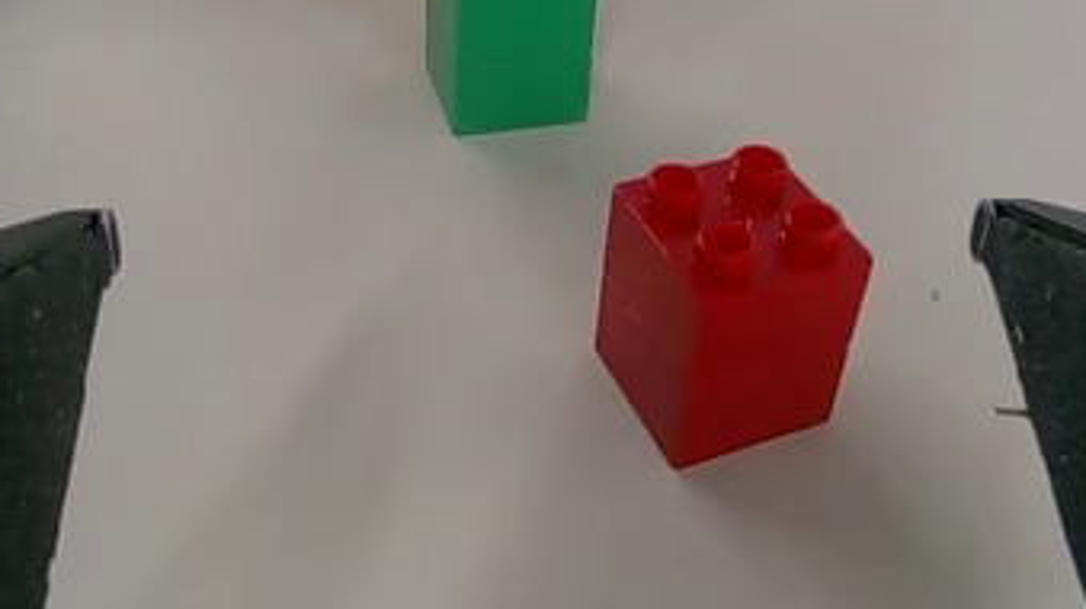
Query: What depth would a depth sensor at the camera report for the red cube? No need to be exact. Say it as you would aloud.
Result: nineteen centimetres
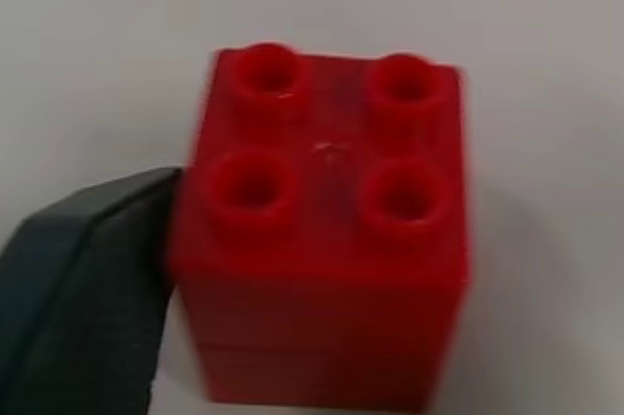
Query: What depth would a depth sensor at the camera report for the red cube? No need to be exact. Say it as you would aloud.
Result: eight centimetres
